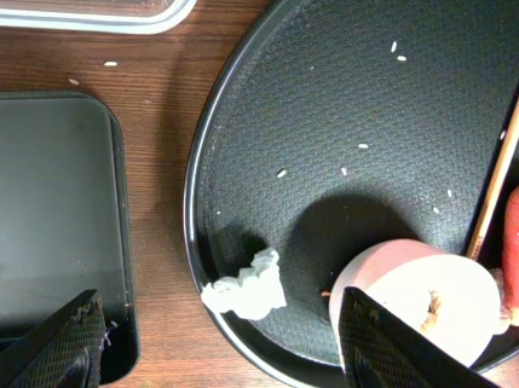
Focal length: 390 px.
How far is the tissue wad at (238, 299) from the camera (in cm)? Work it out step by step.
Real size ~ 5.0 cm
Edge pixels: (216, 314), (279, 274)
Size in pixels = sqrt((279 - 216)**2 + (314 - 274)**2) = 75 px
Distance = focal length * real size / size in pixels = 390 * 5.0 / 75 = 26.0 cm
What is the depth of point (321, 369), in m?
0.316
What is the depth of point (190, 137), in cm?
25.0
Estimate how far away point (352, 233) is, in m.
0.288
